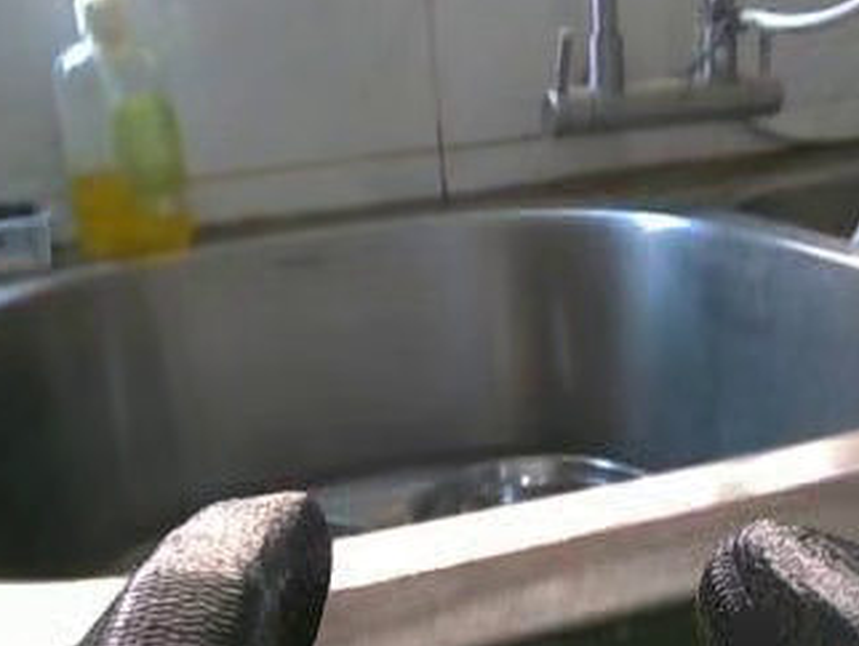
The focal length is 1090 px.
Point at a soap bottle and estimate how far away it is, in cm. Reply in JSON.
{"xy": [124, 148], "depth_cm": 64.0}
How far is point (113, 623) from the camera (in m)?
0.073
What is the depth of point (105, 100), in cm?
63.4
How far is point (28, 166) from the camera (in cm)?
68.7
